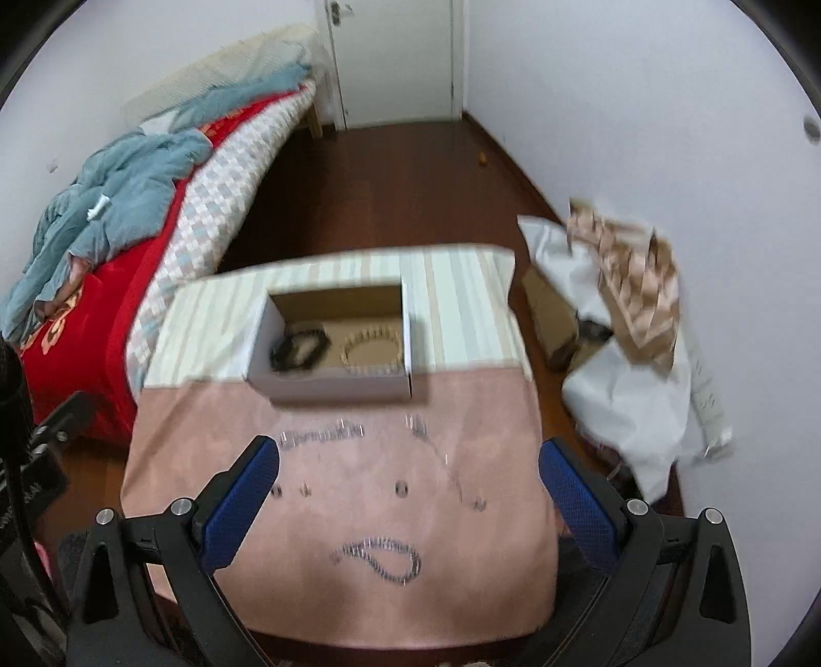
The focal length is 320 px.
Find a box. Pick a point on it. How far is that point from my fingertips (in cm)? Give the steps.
Where the fingertips would meet: at (410, 435), depth ≈ 12.9 cm
Box: at (343, 311), depth ≈ 41.0 cm
Ahead = object depth - fingertip depth = 41.0 - 12.9 = 28.1 cm
Right of the fingertips ≈ -8.6 cm
Down from the fingertips ≈ -8.5 cm
Total distance = √(ahead² + right² + down²) = √(28.1² + (-8.6)² + (-8.5)²) = 30.6 cm
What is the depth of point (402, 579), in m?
0.261
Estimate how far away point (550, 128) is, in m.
0.950
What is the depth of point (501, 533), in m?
0.281
